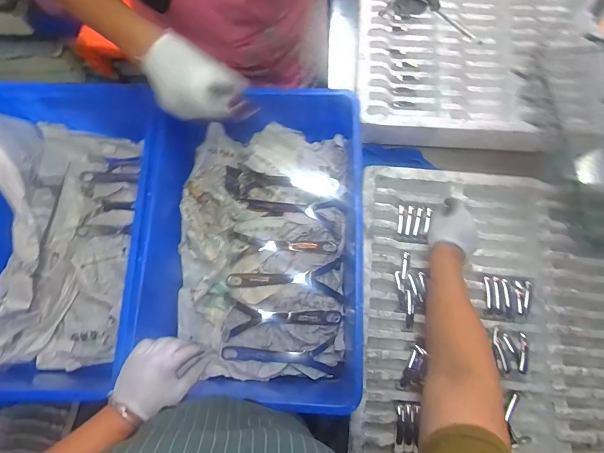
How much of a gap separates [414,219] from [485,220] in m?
0.14

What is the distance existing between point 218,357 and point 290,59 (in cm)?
60.6

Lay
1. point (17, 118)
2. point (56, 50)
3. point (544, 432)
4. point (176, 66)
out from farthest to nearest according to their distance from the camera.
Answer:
point (56, 50) > point (17, 118) > point (544, 432) > point (176, 66)

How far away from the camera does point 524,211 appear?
0.71m

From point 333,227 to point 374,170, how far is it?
13.8 centimetres

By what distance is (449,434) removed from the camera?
0.33 meters

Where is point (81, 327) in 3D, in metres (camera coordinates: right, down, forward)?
(-0.431, 0.197, 0.694)

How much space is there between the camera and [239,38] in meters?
0.61

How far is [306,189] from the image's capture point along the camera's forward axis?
2.360 ft

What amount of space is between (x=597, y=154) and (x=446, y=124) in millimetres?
375

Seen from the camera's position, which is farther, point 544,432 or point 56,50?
point 56,50

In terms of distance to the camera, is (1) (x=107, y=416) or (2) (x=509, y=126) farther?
(2) (x=509, y=126)

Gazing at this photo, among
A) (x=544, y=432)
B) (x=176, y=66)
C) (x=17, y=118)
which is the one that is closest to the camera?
(x=176, y=66)

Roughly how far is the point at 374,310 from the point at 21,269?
2.084 feet

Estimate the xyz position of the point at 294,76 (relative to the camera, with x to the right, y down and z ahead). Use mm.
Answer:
(-17, -339, 803)

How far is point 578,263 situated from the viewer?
0.64 m

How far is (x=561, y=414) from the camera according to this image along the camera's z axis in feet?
1.95

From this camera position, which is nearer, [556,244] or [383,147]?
[556,244]

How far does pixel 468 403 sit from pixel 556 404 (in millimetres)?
336

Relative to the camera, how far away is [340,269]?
70.4 cm

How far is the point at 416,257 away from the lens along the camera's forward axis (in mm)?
722

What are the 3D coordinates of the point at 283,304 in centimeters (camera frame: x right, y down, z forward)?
(-3.4, 14.1, 63.7)

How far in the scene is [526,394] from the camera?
2.117ft
